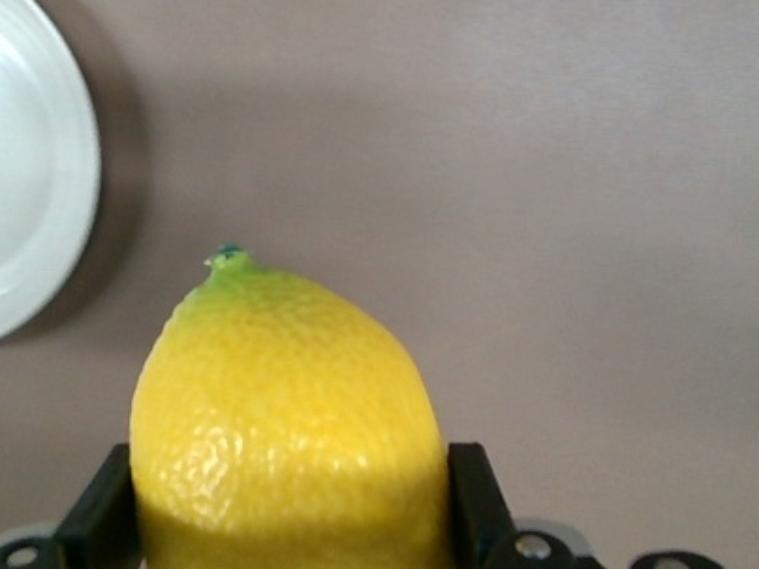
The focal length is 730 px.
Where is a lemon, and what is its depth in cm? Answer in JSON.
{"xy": [290, 453], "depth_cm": 12.6}
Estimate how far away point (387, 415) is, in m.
0.137
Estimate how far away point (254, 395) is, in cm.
13.1
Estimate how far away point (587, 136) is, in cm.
33.4
